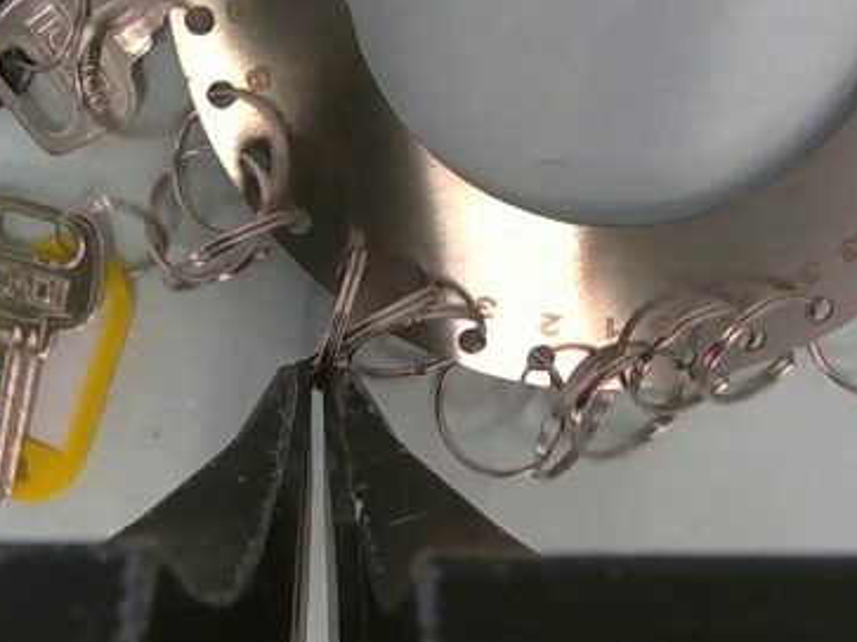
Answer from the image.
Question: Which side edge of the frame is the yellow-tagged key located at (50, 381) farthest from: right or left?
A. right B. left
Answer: A

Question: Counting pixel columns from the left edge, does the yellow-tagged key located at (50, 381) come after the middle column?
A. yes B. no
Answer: B

